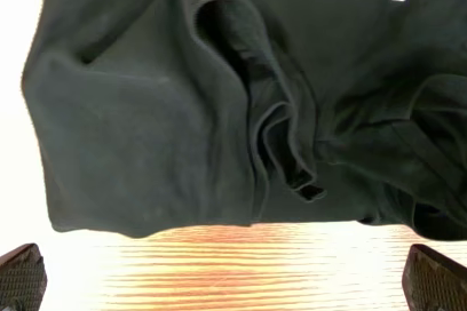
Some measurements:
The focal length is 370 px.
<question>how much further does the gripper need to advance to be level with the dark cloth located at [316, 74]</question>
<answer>182 millimetres</answer>
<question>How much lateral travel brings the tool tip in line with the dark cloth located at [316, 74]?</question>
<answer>right: 63 millimetres</answer>
